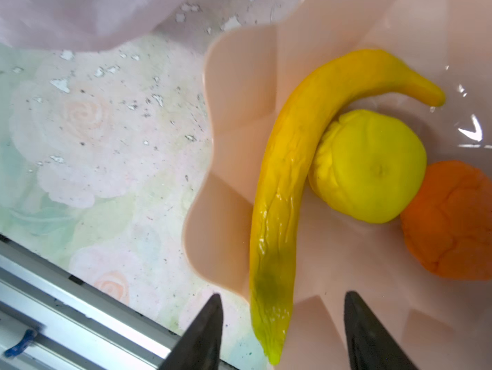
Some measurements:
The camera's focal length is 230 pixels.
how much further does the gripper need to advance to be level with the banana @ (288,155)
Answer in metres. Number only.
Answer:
0.049
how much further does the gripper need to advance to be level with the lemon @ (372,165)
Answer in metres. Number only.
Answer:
0.050
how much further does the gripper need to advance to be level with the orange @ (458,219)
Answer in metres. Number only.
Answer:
0.040
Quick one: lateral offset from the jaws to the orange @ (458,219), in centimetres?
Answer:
right 9.7
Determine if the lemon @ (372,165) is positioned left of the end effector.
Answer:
No.
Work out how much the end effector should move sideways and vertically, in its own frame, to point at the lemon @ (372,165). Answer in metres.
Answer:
right 0.050 / up 0.033
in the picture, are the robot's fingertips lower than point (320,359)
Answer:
No.
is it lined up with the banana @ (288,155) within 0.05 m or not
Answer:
Yes.
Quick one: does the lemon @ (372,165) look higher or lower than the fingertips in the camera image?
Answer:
Higher.
